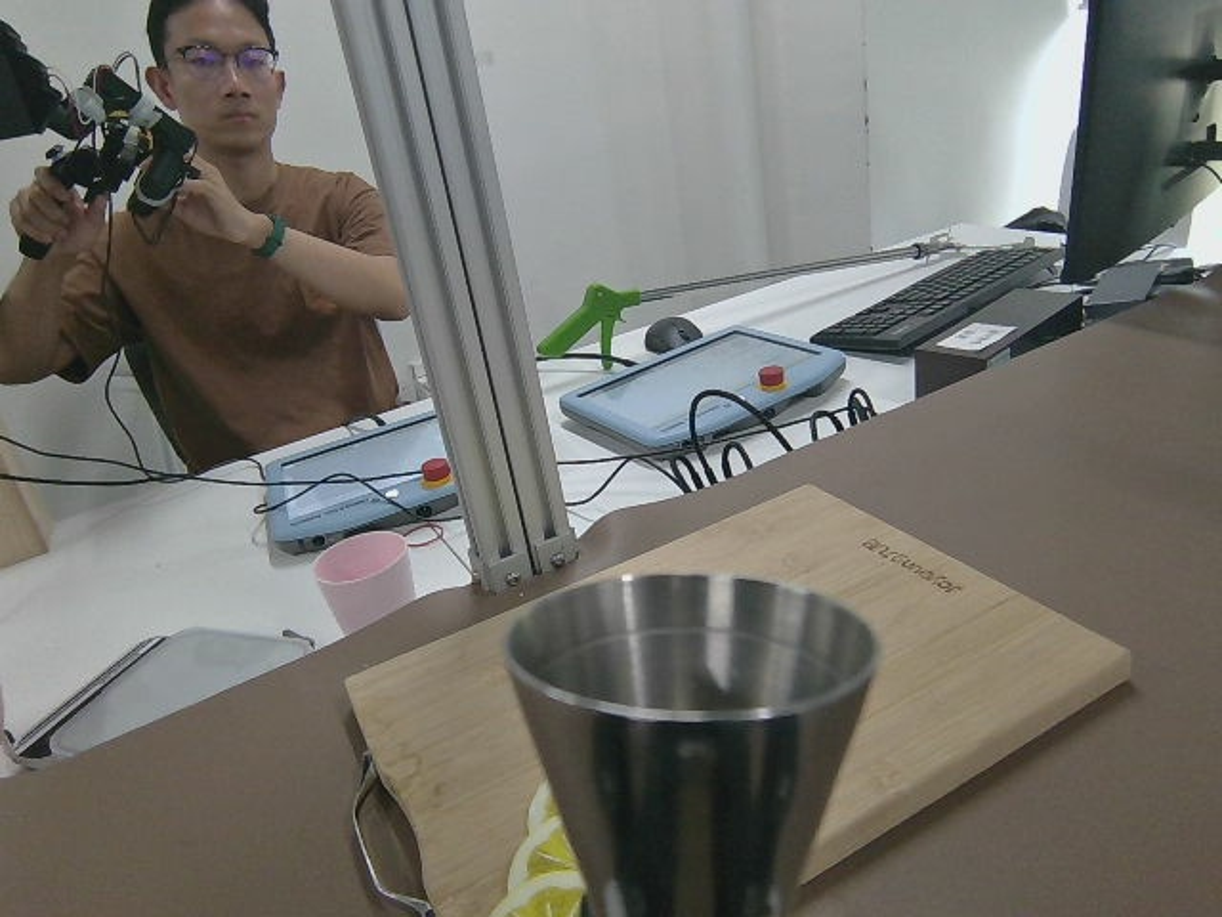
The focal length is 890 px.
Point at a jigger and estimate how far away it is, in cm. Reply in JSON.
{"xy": [711, 698], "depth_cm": 16.5}
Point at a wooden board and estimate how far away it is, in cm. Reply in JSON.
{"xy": [982, 669], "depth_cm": 42.3}
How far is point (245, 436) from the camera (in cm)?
135.5
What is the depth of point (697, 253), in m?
2.864
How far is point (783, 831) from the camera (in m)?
0.136
